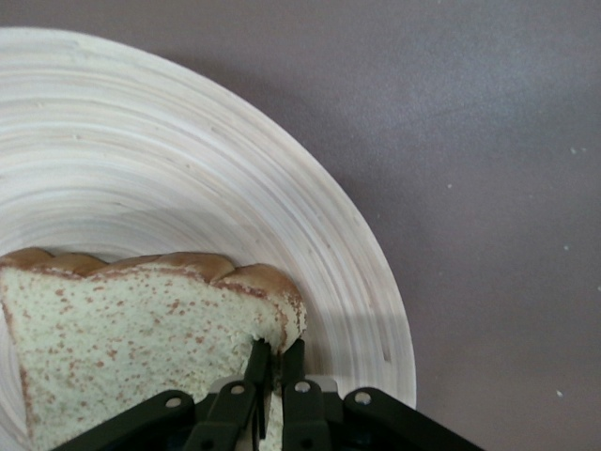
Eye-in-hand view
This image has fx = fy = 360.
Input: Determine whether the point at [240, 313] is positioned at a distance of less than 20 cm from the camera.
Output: Yep.
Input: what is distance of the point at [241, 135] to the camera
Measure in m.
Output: ~0.135 m.
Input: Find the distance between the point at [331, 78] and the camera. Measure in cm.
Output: ~16.8 cm.
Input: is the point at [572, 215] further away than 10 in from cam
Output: Nope.
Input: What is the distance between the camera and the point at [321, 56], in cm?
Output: ~16.7 cm.
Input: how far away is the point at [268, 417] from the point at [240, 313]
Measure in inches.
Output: ~1.7 in.
